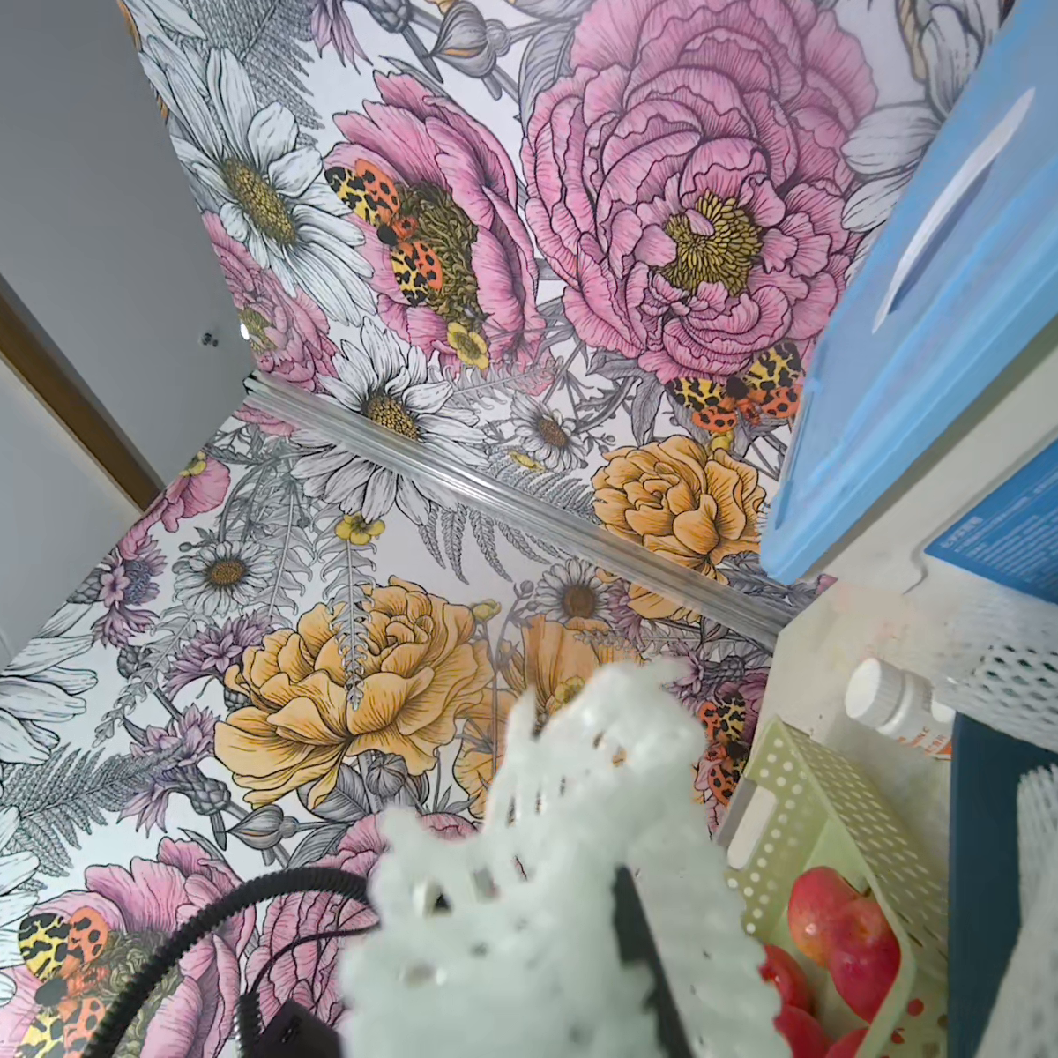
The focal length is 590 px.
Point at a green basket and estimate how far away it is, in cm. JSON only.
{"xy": [820, 777], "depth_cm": 41.2}
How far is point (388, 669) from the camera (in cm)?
83.2
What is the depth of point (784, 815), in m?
0.53
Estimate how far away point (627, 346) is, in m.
0.67
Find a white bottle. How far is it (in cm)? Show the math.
Location: (890, 696)
Endpoints: (891, 736), (919, 675)
Size in the image = √((919 - 891)² + (736 - 675)²) = 67 px
Actual size ≈ 4.1 cm
Depth = focal length · actual size / size in the image = 590 · 4.1 / 67 = 36.1 cm
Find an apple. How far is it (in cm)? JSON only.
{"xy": [796, 997], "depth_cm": 42.2}
